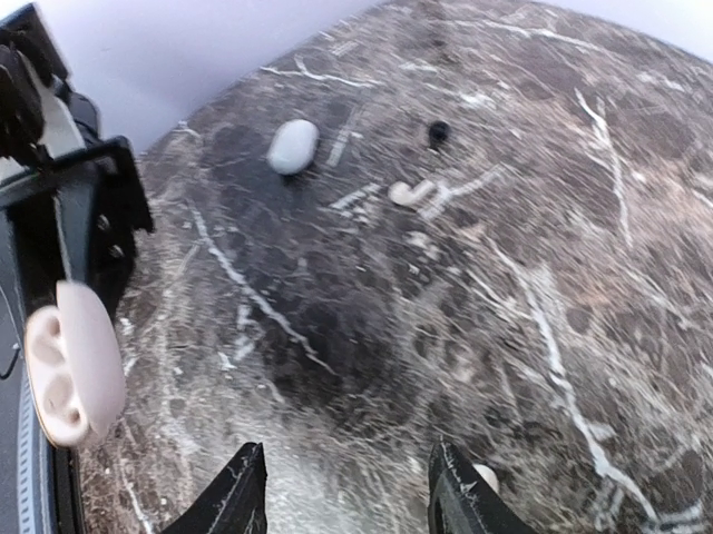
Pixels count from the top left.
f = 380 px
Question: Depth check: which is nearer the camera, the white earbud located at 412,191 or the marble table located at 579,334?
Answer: The closer one is the marble table.

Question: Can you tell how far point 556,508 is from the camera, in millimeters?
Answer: About 127 millimeters from the camera.

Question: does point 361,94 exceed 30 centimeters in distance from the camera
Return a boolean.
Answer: true

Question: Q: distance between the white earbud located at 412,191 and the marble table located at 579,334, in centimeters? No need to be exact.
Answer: About 15 centimeters apart.

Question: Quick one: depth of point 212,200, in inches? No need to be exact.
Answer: It's 14 inches away.

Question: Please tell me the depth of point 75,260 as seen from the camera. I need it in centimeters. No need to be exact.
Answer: Around 13 centimeters.

